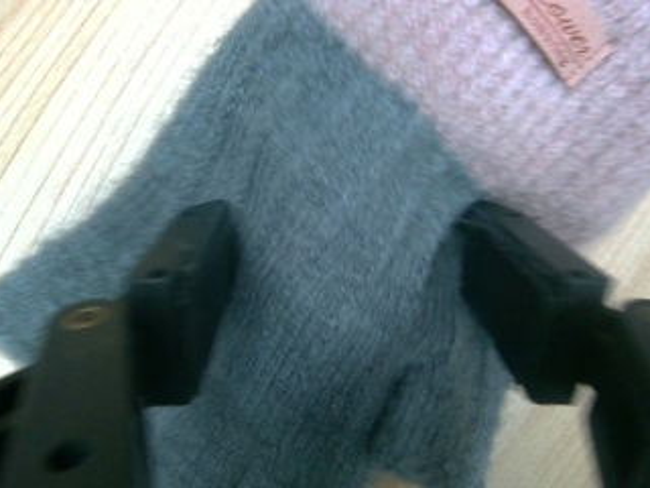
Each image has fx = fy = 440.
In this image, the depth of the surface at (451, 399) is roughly 3.8 inches.
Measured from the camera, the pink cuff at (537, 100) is 3.8 inches away.
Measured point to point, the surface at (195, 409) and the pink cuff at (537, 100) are 4.0 inches apart.
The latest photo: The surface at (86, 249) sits 3.9 inches from the camera.
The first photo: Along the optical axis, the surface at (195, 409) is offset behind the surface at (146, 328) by 1.0 inches.
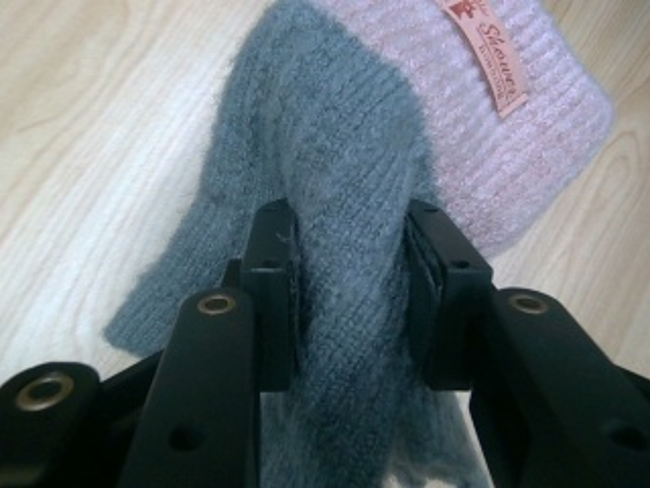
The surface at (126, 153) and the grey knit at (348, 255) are 5.9 inches apart.
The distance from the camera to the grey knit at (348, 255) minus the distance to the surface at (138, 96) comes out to -4.6 inches.
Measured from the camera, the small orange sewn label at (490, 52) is 3.6 inches away.
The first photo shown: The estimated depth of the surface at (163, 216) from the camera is 4.0 inches.
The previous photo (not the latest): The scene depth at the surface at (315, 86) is 4.1 inches.
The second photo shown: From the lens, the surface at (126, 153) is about 7.5 inches away.
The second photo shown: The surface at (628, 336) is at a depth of 7.7 inches.
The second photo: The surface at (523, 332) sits 2.7 inches from the camera.
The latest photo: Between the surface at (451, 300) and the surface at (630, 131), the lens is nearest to the surface at (451, 300).
